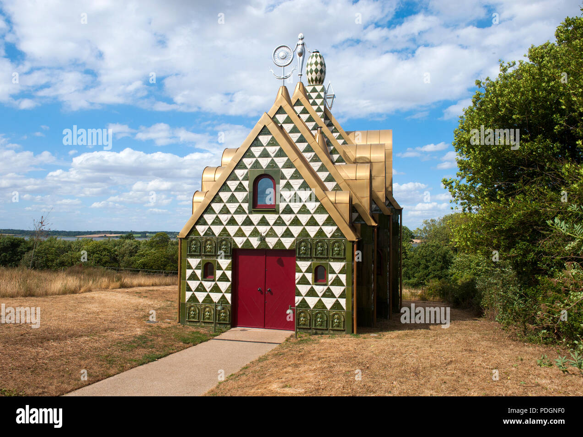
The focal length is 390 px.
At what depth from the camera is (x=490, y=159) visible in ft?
45.3

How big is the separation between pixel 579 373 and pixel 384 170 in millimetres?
10721

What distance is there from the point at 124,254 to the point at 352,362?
177ft

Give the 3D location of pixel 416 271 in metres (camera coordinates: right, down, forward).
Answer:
(12.48, 5.32, 39.10)

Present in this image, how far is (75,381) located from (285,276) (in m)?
7.05

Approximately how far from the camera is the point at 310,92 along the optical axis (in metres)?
21.0

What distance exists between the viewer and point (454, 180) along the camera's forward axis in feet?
60.3

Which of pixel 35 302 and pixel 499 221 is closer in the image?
pixel 499 221

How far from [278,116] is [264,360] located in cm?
1008

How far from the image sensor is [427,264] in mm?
38759

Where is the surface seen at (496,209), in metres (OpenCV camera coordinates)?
(6.74, -0.30, 12.88)

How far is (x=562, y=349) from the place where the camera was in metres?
10.3

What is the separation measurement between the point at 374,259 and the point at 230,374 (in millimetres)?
7736

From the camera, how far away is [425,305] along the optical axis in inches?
852

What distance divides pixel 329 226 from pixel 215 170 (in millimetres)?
5472

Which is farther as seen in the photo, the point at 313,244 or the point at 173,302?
the point at 173,302

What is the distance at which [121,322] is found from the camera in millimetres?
13585

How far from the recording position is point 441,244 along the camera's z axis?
43.2 metres

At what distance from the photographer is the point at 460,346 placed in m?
10.8

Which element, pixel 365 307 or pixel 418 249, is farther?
pixel 418 249

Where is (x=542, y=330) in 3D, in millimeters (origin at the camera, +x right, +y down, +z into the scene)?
(7028, 3141, 10958)

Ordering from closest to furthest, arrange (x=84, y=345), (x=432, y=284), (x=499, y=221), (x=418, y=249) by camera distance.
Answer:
(x=84, y=345), (x=499, y=221), (x=432, y=284), (x=418, y=249)

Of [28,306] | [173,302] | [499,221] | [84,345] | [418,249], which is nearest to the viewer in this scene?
[84,345]
